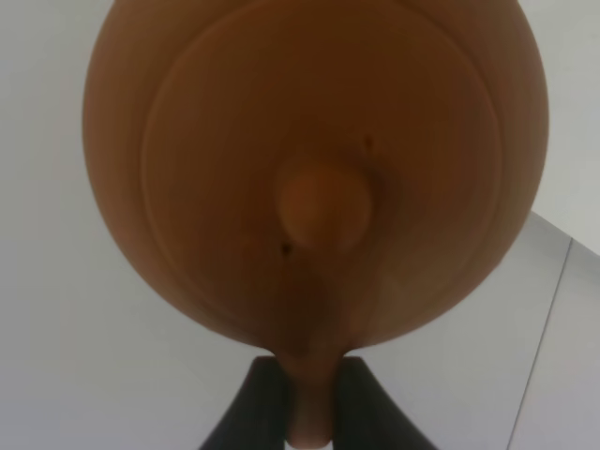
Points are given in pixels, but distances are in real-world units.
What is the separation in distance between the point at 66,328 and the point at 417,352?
0.192 meters

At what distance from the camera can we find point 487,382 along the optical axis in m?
0.337

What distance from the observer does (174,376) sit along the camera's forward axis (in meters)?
0.318

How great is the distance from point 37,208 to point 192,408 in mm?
138

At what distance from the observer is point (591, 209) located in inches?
11.54

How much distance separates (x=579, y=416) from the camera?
347 millimetres

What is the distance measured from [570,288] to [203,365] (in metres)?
0.213

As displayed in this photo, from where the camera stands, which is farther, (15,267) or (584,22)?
(15,267)

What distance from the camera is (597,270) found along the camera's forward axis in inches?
12.86

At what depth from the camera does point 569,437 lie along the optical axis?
348 mm

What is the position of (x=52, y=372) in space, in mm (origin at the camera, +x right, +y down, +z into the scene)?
(-128, 78, 299)

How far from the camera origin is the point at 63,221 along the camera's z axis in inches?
11.18

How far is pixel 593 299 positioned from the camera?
1.086 feet

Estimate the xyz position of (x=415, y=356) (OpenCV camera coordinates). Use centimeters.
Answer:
(6.7, 7.7, 33.0)

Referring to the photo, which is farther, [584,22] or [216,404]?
[216,404]

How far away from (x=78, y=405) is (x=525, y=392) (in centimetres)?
25.4

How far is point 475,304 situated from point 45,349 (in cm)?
23.3

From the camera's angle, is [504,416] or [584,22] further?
[504,416]

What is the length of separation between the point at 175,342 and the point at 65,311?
60mm

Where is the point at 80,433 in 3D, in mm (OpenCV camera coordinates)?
(-119, 114, 312)

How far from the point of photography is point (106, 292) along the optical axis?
0.979ft
